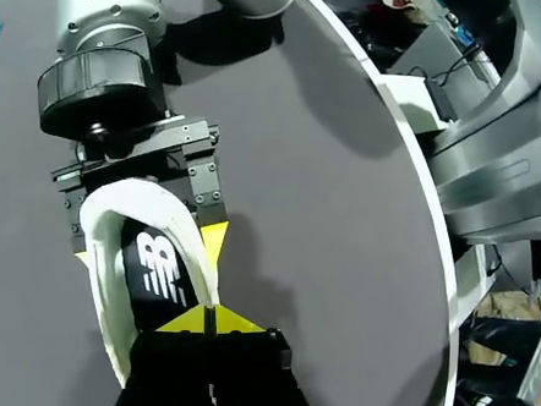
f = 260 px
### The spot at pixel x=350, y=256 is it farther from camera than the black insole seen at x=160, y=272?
yes

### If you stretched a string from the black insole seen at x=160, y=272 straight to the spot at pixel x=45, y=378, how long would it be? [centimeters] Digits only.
19.7

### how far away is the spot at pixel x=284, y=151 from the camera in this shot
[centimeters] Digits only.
27.3

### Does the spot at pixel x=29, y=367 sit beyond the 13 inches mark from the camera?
no

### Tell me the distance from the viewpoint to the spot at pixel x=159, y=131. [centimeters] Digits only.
15.8

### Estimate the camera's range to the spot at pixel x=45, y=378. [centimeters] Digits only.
14.2

